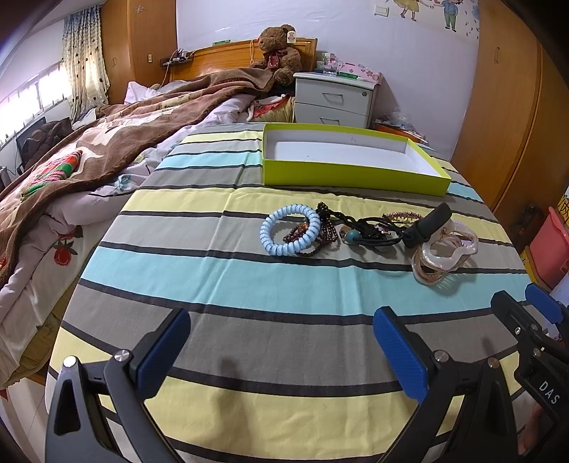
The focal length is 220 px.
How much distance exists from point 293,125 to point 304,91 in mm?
809

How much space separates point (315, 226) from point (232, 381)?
0.13 meters

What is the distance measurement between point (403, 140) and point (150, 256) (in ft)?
1.48

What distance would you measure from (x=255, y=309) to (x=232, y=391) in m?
0.06

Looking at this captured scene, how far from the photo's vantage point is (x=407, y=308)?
0.15 m

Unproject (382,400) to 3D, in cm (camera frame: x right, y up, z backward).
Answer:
(6.5, -10.1, -10.4)

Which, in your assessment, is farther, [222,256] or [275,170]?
[275,170]

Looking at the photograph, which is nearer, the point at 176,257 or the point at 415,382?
the point at 415,382

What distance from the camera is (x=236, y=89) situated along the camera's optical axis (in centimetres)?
74.9

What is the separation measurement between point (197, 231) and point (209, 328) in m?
0.10

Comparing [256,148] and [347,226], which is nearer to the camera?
[347,226]

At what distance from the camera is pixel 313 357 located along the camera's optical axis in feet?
0.42

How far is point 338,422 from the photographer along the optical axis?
0.319 feet

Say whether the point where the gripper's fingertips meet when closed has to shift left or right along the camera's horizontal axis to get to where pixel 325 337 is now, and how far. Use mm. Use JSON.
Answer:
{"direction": "right", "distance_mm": 30}

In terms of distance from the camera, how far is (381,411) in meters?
0.10

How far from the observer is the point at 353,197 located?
244mm

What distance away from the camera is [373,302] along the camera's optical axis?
0.16m

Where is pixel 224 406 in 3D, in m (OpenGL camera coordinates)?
(-0.034, -0.098, -0.104)

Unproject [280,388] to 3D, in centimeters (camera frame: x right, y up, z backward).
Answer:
(-0.1, -8.8, -11.4)

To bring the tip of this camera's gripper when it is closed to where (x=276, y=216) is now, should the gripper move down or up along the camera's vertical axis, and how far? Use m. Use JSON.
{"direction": "up", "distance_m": 0.062}

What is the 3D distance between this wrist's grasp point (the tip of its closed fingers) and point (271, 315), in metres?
0.03

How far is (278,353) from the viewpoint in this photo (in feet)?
0.43

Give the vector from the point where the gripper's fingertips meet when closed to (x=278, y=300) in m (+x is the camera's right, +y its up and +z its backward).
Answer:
(-0.002, -0.006, -0.027)

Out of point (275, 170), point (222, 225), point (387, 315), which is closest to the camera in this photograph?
point (387, 315)

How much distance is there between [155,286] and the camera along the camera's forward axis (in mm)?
160

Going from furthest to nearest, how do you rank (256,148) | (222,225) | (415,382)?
(256,148)
(222,225)
(415,382)

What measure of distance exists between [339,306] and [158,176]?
0.29 metres
